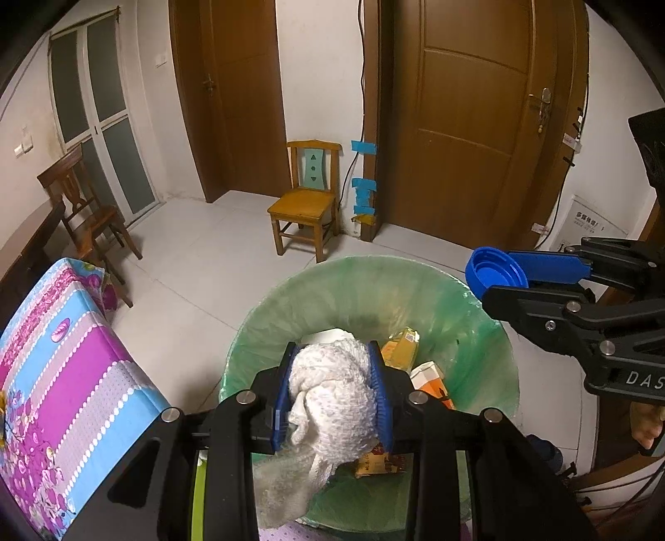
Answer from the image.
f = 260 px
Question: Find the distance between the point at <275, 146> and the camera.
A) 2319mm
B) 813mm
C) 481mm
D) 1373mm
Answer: D)

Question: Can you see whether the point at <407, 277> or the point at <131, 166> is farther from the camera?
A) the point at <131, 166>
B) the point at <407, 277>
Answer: A)

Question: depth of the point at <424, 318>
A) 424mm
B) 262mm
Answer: B)

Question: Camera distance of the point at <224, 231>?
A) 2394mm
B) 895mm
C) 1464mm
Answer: C)

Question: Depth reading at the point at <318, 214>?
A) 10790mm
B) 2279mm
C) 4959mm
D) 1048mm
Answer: D)

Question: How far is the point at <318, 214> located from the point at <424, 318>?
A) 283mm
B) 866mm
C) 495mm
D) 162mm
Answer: B)

